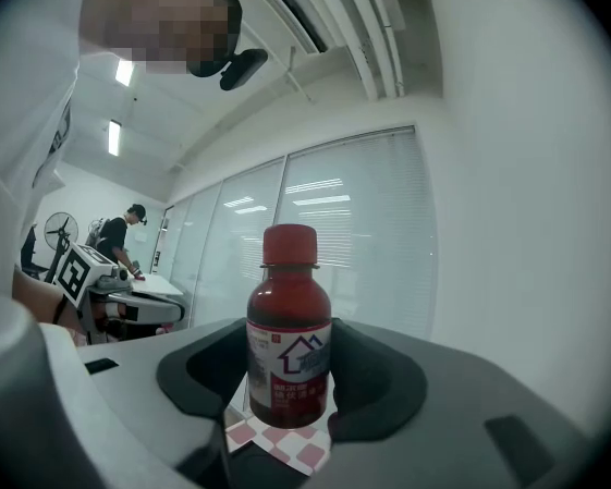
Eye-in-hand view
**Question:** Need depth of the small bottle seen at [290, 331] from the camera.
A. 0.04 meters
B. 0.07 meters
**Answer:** B

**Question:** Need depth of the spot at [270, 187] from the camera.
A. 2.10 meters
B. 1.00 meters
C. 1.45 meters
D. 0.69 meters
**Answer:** C

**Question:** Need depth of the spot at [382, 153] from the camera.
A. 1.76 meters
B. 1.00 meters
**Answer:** B

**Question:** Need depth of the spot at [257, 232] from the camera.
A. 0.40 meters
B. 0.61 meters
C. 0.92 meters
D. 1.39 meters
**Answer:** D

